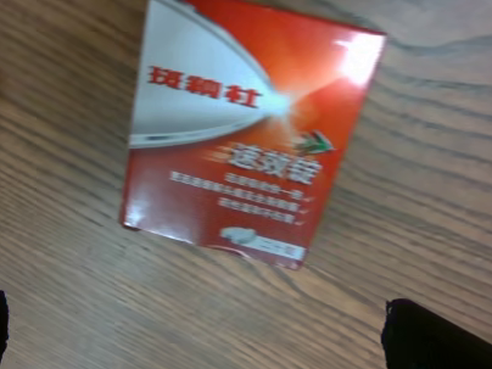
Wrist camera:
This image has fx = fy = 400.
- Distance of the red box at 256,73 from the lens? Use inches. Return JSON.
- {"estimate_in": 4.9}
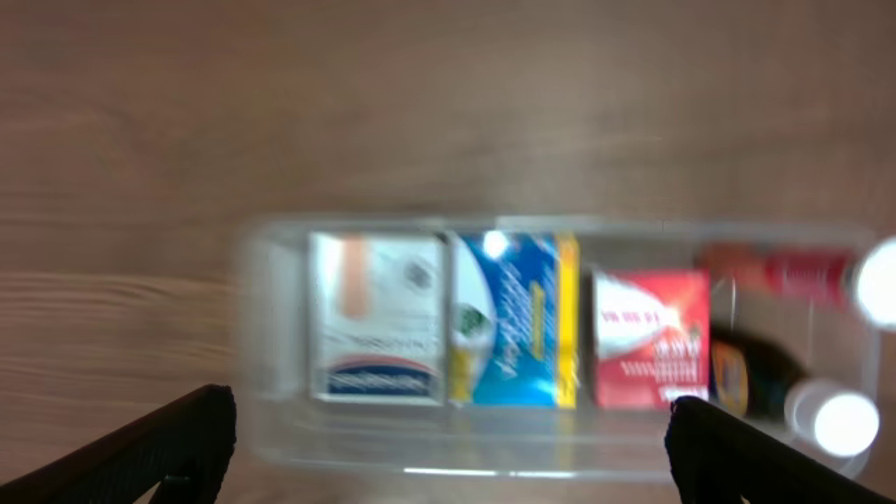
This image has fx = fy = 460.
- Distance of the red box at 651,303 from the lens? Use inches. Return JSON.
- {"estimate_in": 11.3}
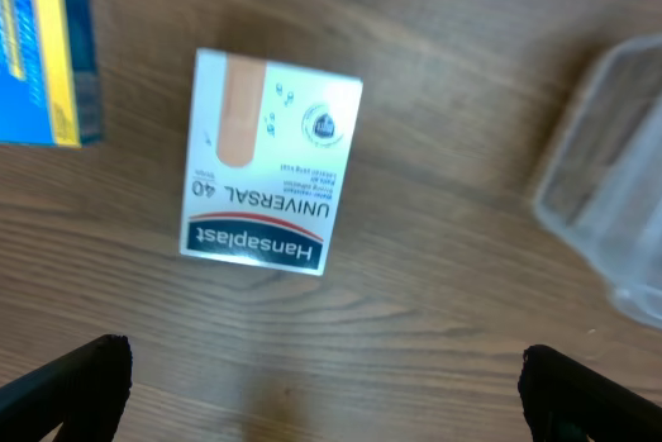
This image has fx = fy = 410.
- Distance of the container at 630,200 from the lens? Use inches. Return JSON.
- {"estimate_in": 6.5}
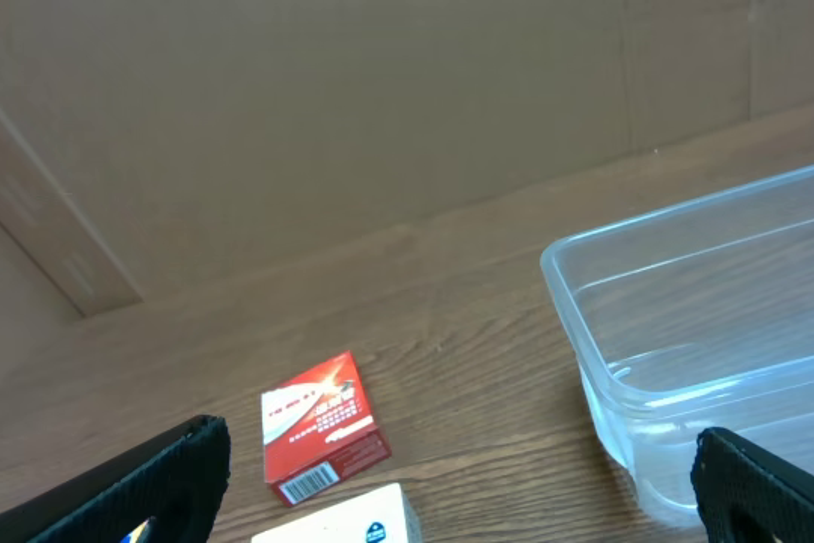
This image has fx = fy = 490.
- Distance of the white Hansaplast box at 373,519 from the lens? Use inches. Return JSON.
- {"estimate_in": 9.4}
